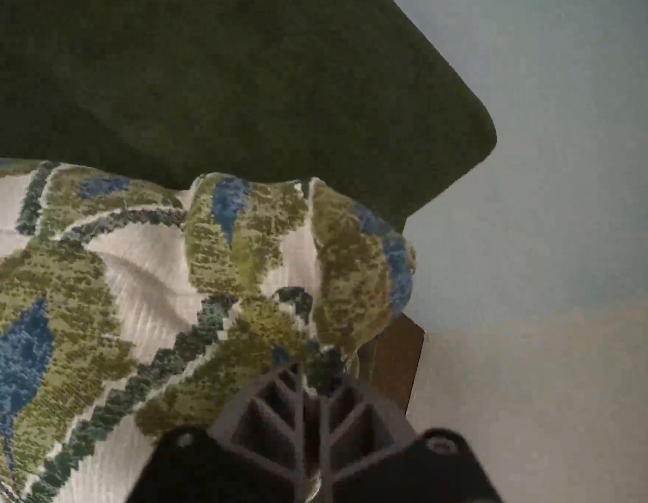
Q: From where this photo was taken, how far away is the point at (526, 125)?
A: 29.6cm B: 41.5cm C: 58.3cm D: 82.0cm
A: D
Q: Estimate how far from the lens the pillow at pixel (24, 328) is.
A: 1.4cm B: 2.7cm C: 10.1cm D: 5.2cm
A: C
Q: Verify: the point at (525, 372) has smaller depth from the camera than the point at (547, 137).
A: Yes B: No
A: B
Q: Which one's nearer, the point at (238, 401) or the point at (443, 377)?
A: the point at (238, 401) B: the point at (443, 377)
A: A
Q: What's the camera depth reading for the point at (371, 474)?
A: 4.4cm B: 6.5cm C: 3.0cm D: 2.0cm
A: B
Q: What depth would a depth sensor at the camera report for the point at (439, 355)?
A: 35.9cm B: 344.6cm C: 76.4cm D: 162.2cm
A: D
